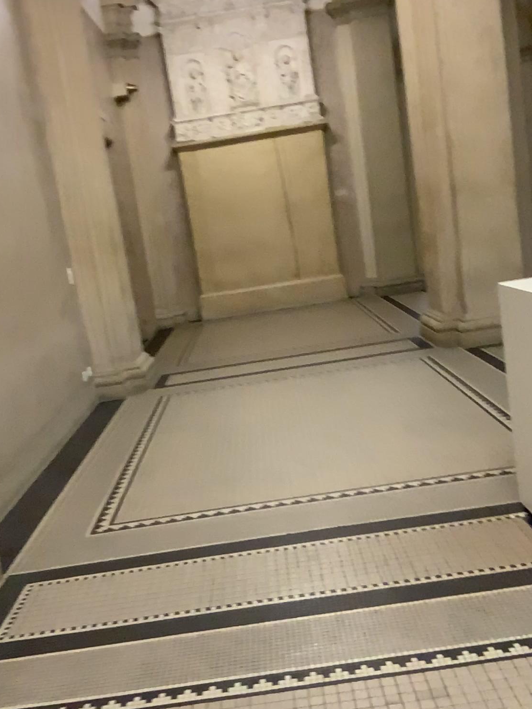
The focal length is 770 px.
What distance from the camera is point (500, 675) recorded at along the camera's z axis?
226cm

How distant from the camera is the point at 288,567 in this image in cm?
318

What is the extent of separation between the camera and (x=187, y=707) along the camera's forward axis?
231cm

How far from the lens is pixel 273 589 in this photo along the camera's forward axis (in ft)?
9.81

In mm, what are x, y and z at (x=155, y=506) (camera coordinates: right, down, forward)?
(-582, 800, 4053)

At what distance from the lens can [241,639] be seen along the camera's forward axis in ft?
8.68

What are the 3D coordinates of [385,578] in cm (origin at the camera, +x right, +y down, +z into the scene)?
(46, 87, 300)

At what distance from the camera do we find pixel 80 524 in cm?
395

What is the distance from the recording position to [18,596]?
10.5ft

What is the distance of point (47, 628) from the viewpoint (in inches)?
115

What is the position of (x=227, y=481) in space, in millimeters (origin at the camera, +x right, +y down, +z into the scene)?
(-215, 704, 4287)

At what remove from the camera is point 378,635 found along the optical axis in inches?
99.9
